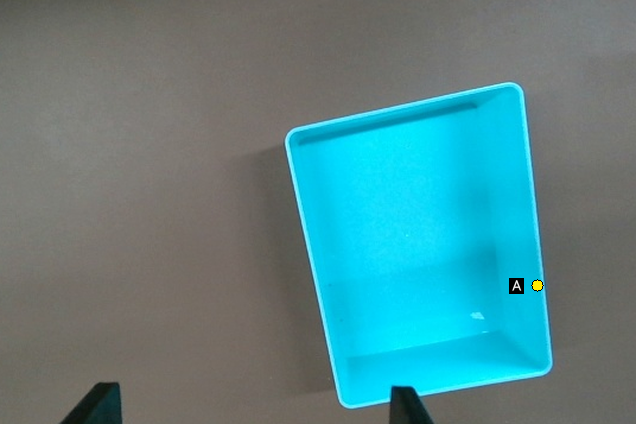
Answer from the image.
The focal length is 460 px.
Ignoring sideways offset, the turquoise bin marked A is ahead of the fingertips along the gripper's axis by 12.5 inches.
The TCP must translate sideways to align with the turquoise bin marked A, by 10.9 inches to the right.
